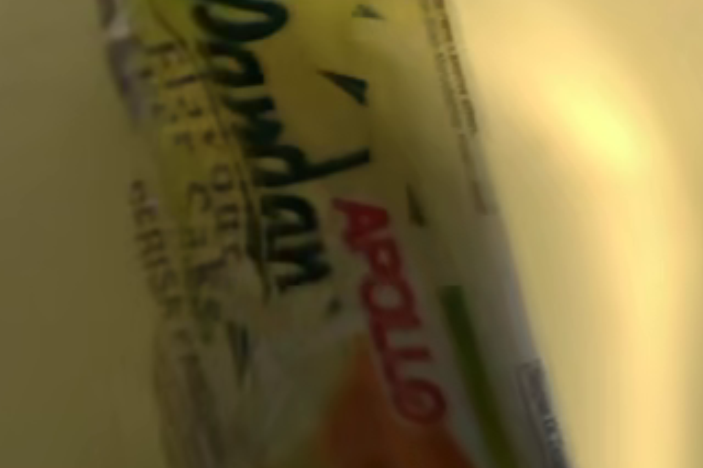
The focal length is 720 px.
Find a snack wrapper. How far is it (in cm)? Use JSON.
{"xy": [365, 449], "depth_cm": 9.1}
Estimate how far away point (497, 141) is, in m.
0.105
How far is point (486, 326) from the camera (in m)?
0.096
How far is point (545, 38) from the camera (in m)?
0.101
